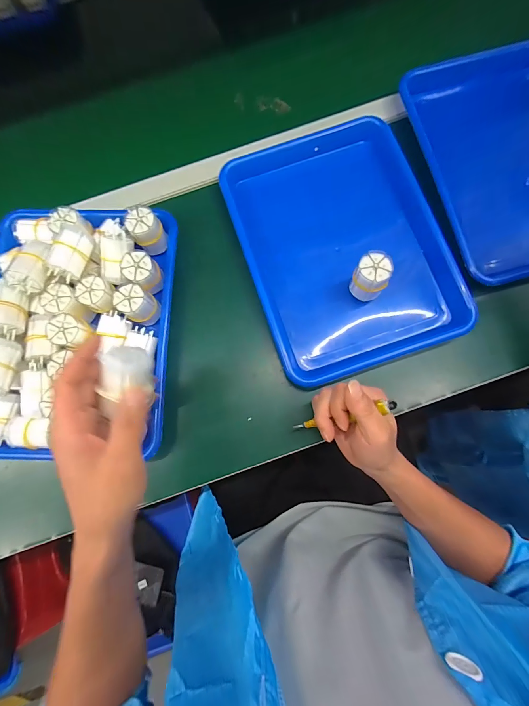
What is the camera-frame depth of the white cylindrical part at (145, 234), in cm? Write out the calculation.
Edge pixels: (132, 208), (162, 253)
True size across the view ≈ 7.2 cm
Apparent size = sqrt((162 - 132)^2 + (253 - 208)^2) = 54 px
Focal length ≈ 320 px
Distance from the camera = focal length * true size / apparent size = 320 * 7.2 / 54 = 42.7 cm
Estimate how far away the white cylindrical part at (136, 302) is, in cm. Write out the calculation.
Edge pixels: (115, 290), (159, 319)
True size across the view ≈ 6.6 cm
Apparent size = sqrt((159 - 115)^2 + (319 - 290)^2) = 53 px
Distance from the camera = focal length * true size / apparent size = 320 * 6.6 / 53 = 39.8 cm
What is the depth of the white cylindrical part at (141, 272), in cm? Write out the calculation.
Edge pixels: (143, 251), (143, 289)
True size across the view ≈ 4.8 cm
Apparent size = 289 - 251 = 38 px
Distance from the camera = focal length * true size / apparent size = 320 * 4.8 / 38 = 40.4 cm
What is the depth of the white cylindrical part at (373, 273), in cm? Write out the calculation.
Edge pixels: (384, 252), (359, 301)
True size across the view ≈ 6.8 cm
Apparent size = sqrt((384 - 359)^2 + (301 - 252)^2) = 55 px
Distance from the camera = focal length * true size / apparent size = 320 * 6.8 / 55 = 39.6 cm
